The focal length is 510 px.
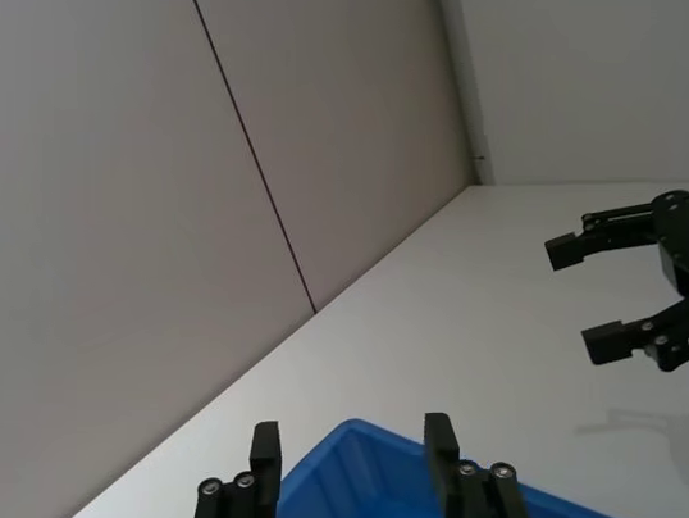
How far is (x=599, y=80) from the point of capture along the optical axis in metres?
0.71

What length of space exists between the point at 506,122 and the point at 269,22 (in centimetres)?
42.4

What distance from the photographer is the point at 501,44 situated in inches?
30.44

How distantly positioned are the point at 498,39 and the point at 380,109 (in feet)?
0.70

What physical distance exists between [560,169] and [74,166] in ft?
2.25

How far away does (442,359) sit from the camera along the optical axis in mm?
518

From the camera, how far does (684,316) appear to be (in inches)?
9.07

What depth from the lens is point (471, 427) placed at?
425 mm

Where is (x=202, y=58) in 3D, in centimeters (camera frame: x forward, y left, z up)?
(53.9, 15.3, 21.6)

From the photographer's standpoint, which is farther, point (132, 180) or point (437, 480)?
point (132, 180)

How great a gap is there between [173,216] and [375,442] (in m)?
0.32

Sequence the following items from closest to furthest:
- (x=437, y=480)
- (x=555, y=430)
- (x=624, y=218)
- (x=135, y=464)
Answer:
(x=437, y=480) < (x=624, y=218) < (x=555, y=430) < (x=135, y=464)

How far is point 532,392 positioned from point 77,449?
423 millimetres

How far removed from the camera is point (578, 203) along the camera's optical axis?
0.74 meters

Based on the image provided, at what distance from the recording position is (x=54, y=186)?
1.442 ft

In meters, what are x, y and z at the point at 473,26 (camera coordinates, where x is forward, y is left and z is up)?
(0.789, -0.198, 0.359)

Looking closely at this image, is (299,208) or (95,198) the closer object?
(95,198)

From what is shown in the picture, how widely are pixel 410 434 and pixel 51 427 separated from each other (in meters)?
0.33

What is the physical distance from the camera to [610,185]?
0.76 meters

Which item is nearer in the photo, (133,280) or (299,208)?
(133,280)

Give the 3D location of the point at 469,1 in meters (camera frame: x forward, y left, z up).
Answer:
(0.773, -0.189, 0.389)

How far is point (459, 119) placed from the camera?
0.90 metres

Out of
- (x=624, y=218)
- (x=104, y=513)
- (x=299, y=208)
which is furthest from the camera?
(x=299, y=208)
